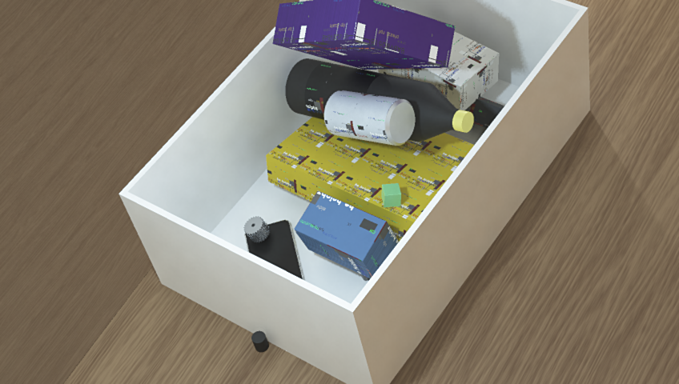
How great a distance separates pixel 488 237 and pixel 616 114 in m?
0.319

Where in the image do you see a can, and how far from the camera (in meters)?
(369, 118), 1.797 meters

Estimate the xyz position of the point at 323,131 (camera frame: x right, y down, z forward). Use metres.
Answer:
(-0.025, -0.093, 1.981)

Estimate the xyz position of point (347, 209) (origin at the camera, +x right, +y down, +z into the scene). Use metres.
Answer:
(0.011, 0.024, 1.824)

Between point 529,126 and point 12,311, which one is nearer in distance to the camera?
point 529,126

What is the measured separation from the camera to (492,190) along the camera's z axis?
71.50 inches

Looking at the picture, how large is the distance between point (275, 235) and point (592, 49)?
24.16 inches

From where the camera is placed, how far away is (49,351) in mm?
2972

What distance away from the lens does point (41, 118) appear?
3462 mm

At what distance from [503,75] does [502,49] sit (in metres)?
0.062

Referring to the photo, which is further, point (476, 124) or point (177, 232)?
point (476, 124)

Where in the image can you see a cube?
[391,195]

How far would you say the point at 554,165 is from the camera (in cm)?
196.4

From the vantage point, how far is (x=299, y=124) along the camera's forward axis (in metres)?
2.081

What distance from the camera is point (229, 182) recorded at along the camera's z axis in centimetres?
197.7

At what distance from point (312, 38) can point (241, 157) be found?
0.945 ft

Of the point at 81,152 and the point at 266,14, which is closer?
the point at 81,152

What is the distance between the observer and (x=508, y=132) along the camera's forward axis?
5.854 feet

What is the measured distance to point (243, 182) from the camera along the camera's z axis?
200.9 cm
